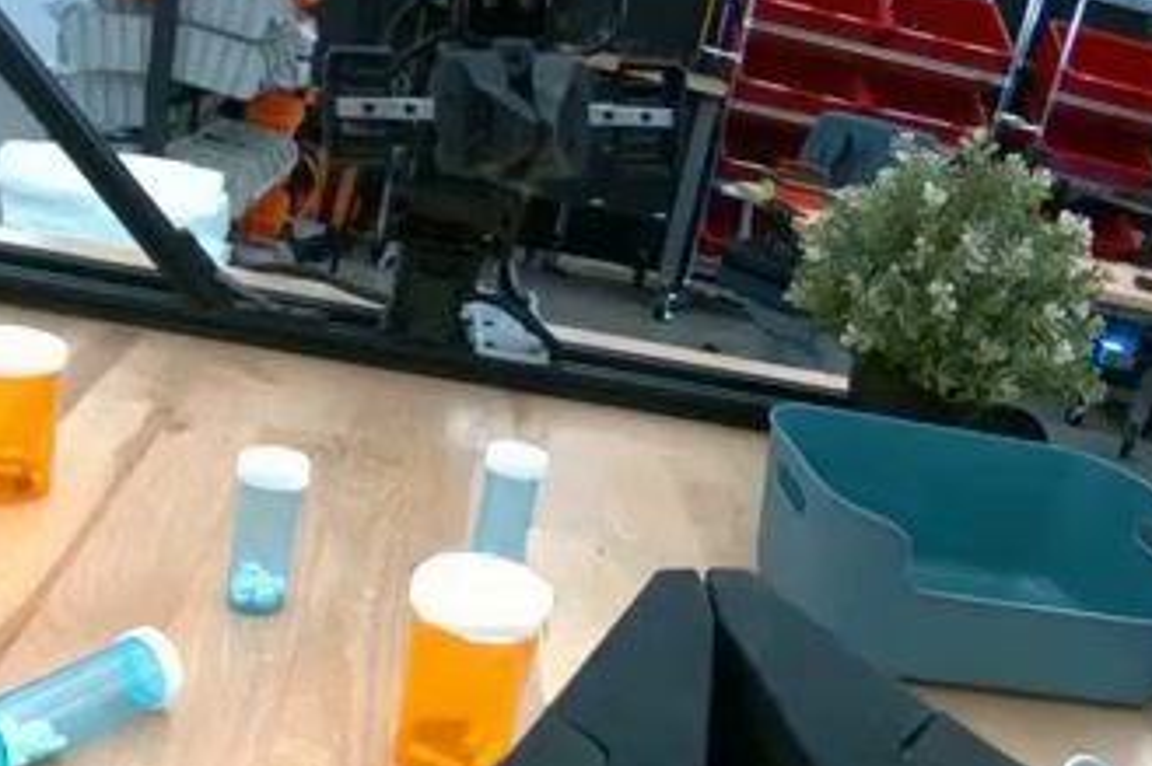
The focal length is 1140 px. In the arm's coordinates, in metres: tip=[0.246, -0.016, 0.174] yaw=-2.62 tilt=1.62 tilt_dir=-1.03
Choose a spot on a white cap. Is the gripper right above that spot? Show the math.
White cap: at (484, 599)
Going straight down, the gripper lands: below the image
Error right in the image ≈ -0.019 m
Error up in the image ≈ 0.221 m
Image right, in the arm's axes = (cos(yaw), sin(yaw)) = (cos(-2.62), sin(-2.62)) = (-0.867, -0.498)
Image up, in the arm's axes = (-sin(yaw), cos(yaw)) = (0.498, -0.867)
Move = error right × image right + error up × image up = -0.019 × (-0.867, -0.498) + 0.221 × (0.498, -0.867) = (0.127, -0.182) m
Goal = tip + move = (0.246, -0.016) + (0.127, -0.182) = (0.373, -0.198) m
Length of the move = √(0.127² + (-0.182)²) = 0.222 m
Lined up (within 0.02 m)? 0.222 ≥ 0.02, so no
